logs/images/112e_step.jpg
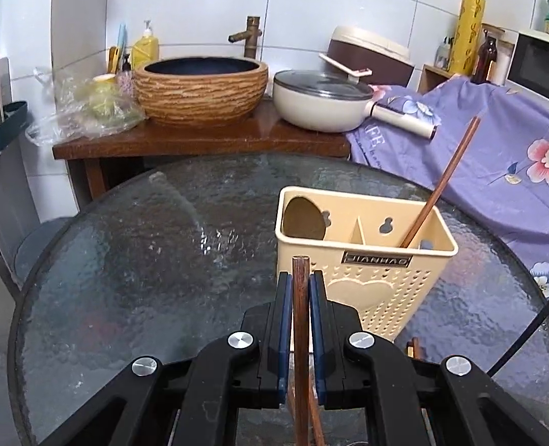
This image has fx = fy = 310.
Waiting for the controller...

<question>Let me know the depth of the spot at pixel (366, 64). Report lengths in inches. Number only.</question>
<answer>33.5</answer>
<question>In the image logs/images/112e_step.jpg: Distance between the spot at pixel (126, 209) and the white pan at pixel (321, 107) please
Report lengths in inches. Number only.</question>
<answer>20.0</answer>
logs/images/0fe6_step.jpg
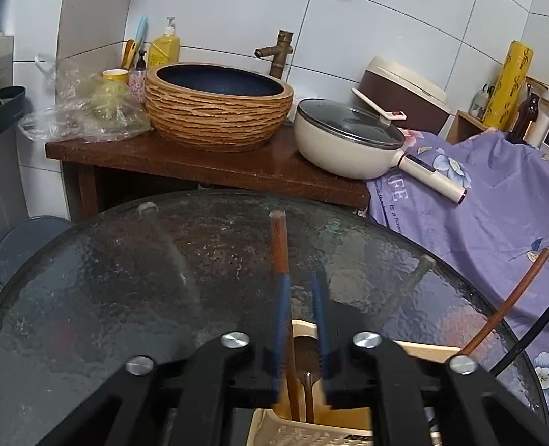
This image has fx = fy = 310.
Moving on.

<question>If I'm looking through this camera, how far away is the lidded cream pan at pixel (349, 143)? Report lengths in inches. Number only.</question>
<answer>25.2</answer>
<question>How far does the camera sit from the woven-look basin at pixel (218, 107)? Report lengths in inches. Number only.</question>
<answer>23.5</answer>
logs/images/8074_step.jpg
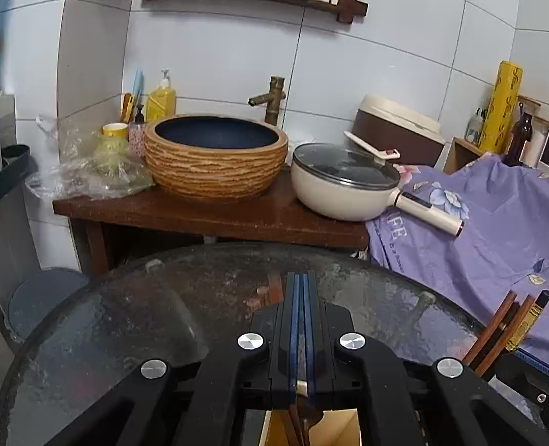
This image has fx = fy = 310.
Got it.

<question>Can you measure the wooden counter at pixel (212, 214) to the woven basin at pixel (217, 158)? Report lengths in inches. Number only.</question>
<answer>5.2</answer>
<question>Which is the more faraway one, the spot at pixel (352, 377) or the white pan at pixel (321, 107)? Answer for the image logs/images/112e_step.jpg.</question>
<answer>white pan at pixel (321, 107)</answer>
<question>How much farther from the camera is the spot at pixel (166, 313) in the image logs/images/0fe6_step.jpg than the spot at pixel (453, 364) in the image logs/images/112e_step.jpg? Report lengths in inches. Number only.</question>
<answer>11.3</answer>
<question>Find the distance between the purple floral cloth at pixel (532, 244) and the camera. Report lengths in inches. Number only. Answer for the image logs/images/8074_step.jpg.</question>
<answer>24.7</answer>
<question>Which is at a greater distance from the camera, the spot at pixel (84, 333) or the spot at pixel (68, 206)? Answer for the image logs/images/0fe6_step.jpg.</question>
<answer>spot at pixel (68, 206)</answer>
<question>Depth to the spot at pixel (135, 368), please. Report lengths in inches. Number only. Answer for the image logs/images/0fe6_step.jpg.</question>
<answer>2.8</answer>
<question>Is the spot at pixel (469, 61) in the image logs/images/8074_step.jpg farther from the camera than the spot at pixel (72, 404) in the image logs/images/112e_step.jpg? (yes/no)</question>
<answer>Yes.</answer>
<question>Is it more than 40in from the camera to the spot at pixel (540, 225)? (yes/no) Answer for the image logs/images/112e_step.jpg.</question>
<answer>No.</answer>
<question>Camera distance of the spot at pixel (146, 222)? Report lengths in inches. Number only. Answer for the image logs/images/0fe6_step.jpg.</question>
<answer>18.6</answer>
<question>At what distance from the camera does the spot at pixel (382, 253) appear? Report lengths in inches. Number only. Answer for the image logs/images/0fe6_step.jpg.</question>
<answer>21.1</answer>
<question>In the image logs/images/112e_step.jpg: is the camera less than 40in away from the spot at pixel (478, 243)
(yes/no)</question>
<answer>Yes.</answer>
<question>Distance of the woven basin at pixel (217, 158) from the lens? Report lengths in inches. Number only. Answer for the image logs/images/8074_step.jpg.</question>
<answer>25.4</answer>
